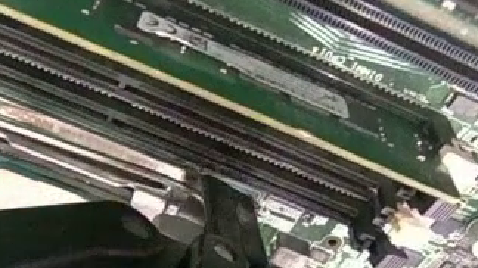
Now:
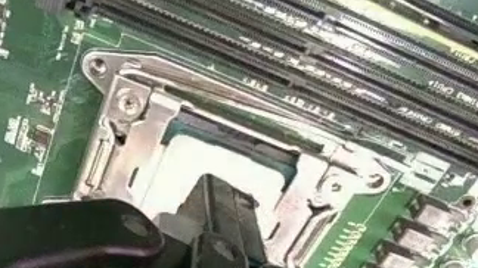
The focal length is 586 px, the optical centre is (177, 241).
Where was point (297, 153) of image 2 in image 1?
[131, 190]
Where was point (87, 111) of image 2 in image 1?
out of view
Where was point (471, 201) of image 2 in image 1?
[336, 241]
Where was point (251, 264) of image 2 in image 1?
on the gripper
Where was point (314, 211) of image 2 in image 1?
hidden
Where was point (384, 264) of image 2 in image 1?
out of view
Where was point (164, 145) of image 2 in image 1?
out of view
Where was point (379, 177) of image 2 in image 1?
hidden
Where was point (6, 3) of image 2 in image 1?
out of view
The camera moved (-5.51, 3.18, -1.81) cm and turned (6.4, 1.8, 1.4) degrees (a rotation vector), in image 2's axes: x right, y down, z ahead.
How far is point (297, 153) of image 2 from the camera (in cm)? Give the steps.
Same point in image 1: (131, 190)
Lens distortion: small
With the camera's turn undone = (131, 190) rotated by (-6.4, -1.8, -1.4) degrees = (112, 257)
Disparity in x = 112 − 297 = -185 px
Pixels from centre = 112 − 177 = -65 px
Depth = (focal length × move right − pixels from centre × move ahead) ÷ disparity = (586 × (-5.51) − (-65) × (-1.81)) ÷ (-185) = (-3228.86 − 117.65) ÷ (-185) = -3346.51 ÷ (-185) = 18.1 cm
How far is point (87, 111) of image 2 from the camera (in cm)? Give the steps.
Same point in image 1: out of view, so can't triangulate
Estimated depth ≈ 18.5 cm
